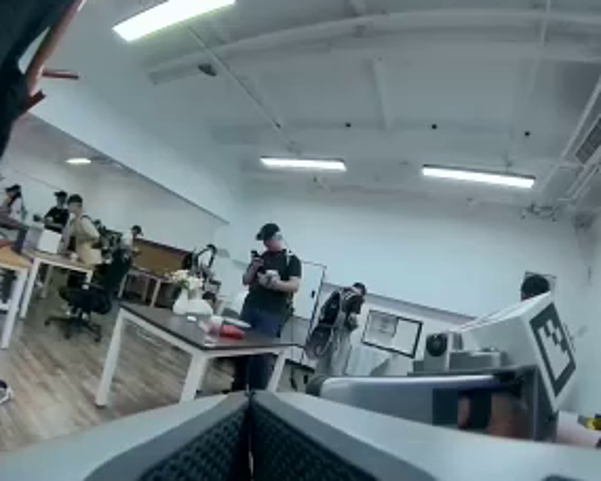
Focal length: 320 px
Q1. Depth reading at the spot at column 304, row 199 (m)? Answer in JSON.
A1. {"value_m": 5.59}

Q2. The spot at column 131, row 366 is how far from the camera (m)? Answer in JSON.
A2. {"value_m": 2.79}

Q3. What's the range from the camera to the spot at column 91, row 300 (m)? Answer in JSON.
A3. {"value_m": 3.14}

